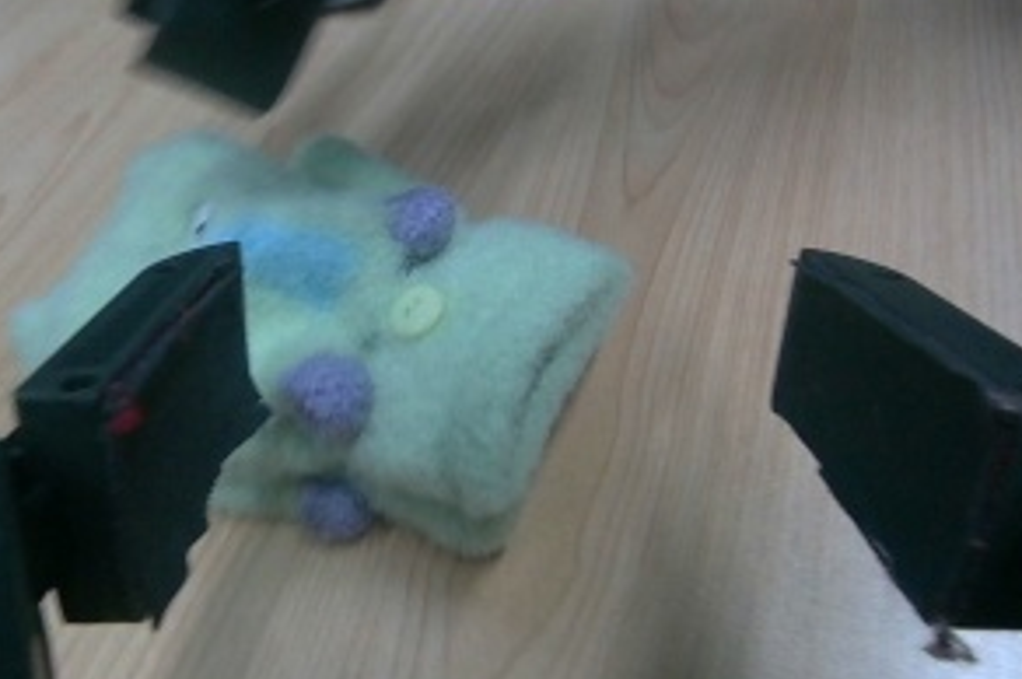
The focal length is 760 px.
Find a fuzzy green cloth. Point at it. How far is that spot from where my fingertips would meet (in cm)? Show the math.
Where the fingertips would meet: at (509, 320), depth: about 11.4 cm
Fuzzy green cloth: at (425, 313), depth: about 14.1 cm
Forward = object depth - fingertip depth = 14.1 - 11.4 = 2.7 cm
Right of the fingertips: about -1.3 cm
Down from the fingertips: about 0.1 cm
Total distance = sqrt(forward^2 + right^2 + down^2) = sqrt(2.7^2 + (-1.3)^2 + 0.1^2) = 3.0 cm
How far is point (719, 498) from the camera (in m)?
0.144
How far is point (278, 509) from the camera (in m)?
0.158
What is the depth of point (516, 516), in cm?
14.8
